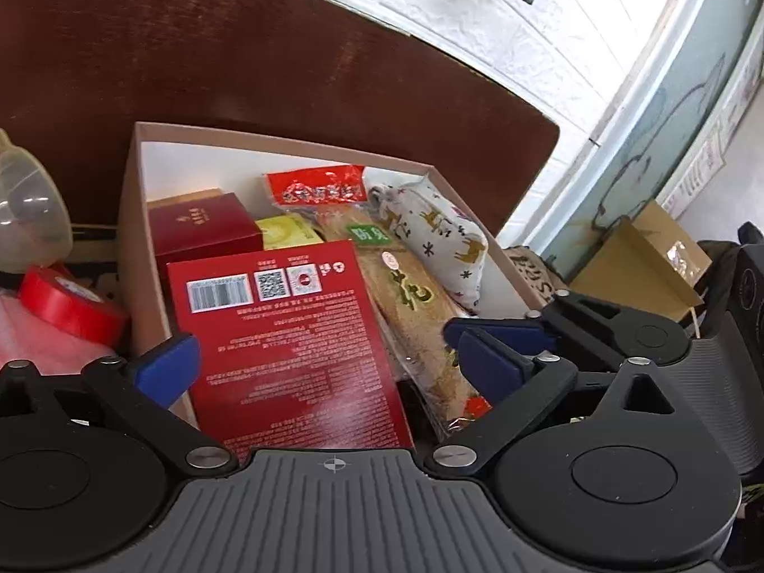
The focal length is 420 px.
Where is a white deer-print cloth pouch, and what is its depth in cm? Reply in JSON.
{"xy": [444, 241], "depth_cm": 33.2}
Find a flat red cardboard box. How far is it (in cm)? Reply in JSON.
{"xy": [286, 342], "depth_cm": 19.7}
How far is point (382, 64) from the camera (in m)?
0.343
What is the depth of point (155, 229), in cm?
25.5
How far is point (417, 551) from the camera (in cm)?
4.0
